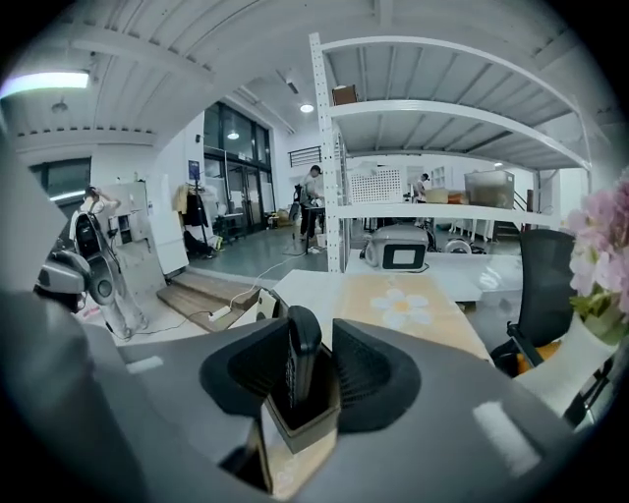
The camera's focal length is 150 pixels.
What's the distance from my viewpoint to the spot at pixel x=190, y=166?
Roughly 97.8 in.
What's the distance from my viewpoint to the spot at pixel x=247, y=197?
Roughly 178.9 in.
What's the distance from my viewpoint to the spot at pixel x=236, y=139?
Roughly 154.0 in.
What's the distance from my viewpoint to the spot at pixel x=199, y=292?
Roughly 64.9 in.
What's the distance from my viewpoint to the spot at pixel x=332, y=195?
Roughly 22.7 in.
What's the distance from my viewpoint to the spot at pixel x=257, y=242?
Roughly 140.2 in.
